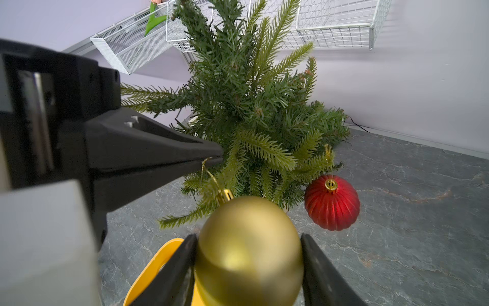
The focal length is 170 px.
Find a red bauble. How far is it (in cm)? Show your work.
Pixel: (331, 201)
Edges: (312, 219), (352, 187)
Size in pixels = √((352 − 312)² + (219 − 187)²) = 51 px
Physical size ≈ 5.3 cm
Depth = focal length × physical size ÷ size in pixels = 170 × 5.3 ÷ 51 = 17.7 cm
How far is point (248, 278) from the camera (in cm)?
6.8
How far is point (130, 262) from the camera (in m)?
0.46
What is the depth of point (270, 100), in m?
0.20
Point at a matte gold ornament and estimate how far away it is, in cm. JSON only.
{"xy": [248, 259], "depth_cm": 7.0}
